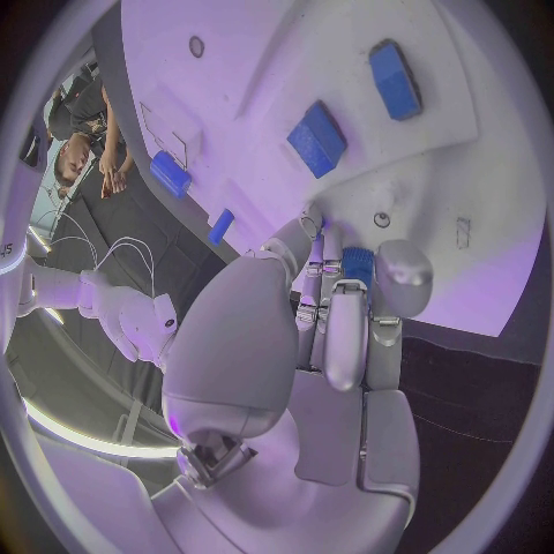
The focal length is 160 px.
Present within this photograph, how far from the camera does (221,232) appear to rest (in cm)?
18.1

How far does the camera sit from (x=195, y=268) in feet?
3.71

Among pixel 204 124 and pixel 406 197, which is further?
pixel 204 124

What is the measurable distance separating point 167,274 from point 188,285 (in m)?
0.18

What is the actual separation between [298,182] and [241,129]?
0.172 feet

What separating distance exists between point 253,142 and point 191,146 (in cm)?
7.3

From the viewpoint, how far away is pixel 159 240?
99.8 cm

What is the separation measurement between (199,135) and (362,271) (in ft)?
0.58

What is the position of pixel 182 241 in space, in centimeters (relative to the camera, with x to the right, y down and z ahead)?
(-76.1, -22.9, 108.0)

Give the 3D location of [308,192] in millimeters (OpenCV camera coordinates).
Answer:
(20, -48, 103)

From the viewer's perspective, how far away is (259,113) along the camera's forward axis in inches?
3.00

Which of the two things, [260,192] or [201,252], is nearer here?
[260,192]

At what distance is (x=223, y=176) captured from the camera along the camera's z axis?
0.15m

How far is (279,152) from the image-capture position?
0.292ft

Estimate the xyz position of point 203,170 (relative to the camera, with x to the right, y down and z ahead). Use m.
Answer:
(-0.096, -0.108, 0.166)

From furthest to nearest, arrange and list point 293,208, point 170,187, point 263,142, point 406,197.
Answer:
point 170,187 → point 293,208 → point 263,142 → point 406,197

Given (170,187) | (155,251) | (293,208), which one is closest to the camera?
(293,208)

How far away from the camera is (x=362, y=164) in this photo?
0.06 metres

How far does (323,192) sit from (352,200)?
1.9 centimetres

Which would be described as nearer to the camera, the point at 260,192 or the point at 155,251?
the point at 260,192

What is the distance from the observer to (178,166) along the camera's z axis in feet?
0.58

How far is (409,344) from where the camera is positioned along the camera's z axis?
499mm

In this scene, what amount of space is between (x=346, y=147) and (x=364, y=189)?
0.97 inches
